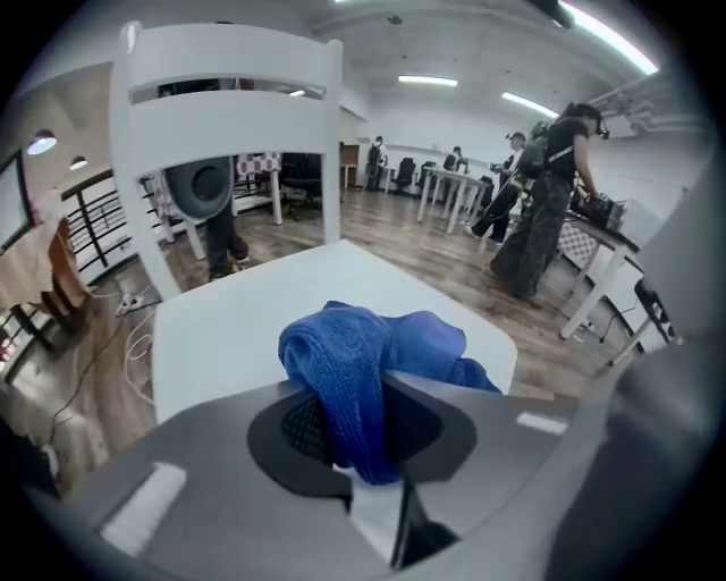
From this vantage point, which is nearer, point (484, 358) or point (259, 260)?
point (484, 358)

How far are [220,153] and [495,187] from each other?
18.279 ft

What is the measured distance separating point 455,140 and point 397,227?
3.815m

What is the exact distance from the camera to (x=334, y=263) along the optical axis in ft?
1.013

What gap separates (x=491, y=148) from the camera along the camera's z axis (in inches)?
113.20

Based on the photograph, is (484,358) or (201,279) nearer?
(484,358)

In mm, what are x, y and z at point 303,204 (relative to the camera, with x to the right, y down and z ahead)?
(-699, -1048, 2021)

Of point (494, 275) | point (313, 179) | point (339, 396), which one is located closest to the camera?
point (339, 396)

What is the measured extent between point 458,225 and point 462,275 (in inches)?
71.34

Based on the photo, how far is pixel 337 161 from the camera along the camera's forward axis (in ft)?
0.946

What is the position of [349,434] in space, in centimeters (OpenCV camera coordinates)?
(-0.4, 7.4, 7.0)

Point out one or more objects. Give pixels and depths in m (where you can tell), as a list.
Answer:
- cloth (374,364)
- seat (239,330): 0.177 m

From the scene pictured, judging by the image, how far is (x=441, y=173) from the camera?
170.8 cm

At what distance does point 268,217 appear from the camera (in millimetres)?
1890

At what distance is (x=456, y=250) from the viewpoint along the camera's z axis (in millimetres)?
1581

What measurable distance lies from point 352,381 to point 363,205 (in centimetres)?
302.9

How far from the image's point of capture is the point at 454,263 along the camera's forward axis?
1.323m

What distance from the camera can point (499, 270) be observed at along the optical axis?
1153mm
